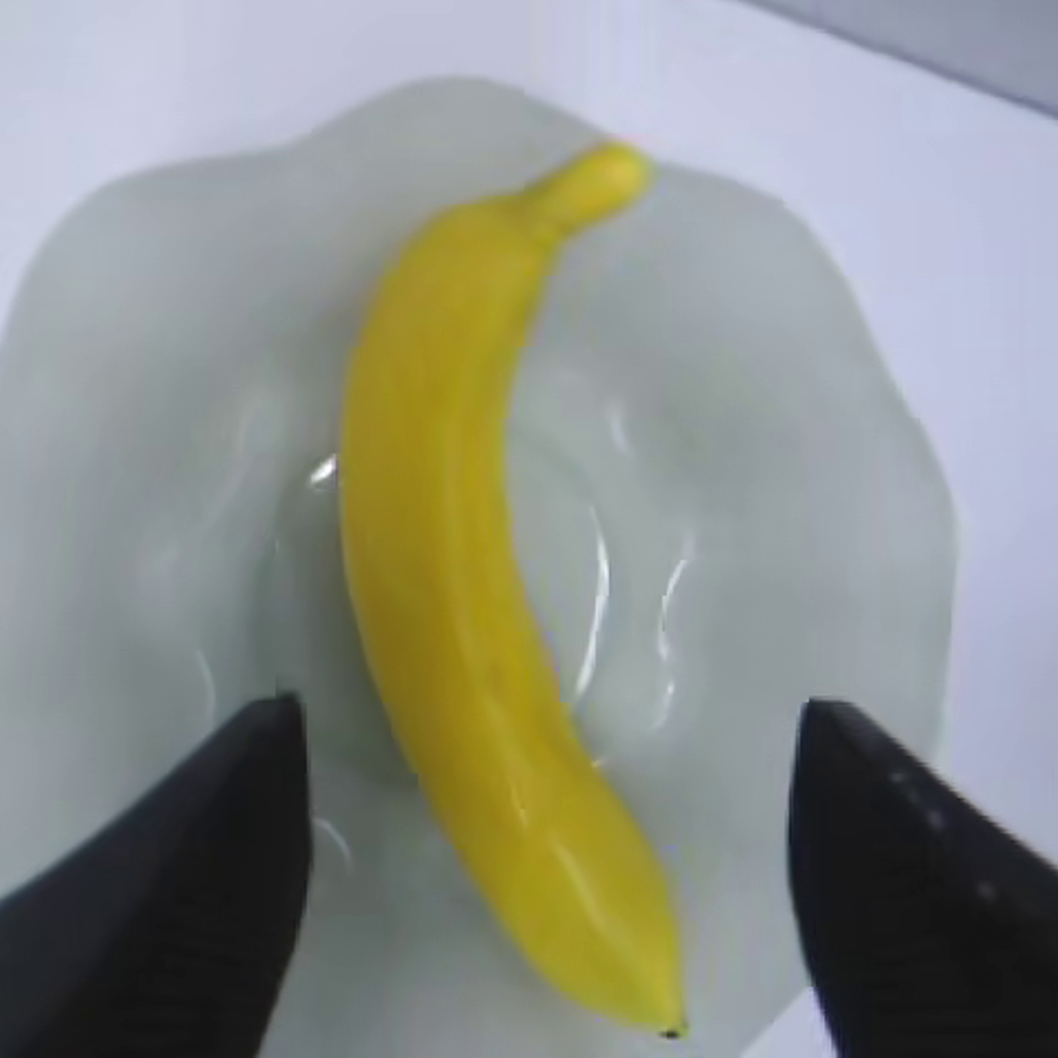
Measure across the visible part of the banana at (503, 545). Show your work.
Physical size ≈ 16.5 cm
Endpoints: (488, 199), (521, 950)
Apparent size = √((521 - 488)² + (950 - 199)²) = 752 px
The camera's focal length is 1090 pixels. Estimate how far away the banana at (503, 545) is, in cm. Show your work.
Distance = focal length · physical size / apparent size = 1090 · 16.5 / 752 = 23.9 cm
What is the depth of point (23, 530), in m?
0.212
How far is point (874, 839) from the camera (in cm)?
9.5
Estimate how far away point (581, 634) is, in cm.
28.5
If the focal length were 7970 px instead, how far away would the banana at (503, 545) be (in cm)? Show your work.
Distance = focal length · physical size / apparent size = 7970 · 16.5 / 752 = 174.9 cm
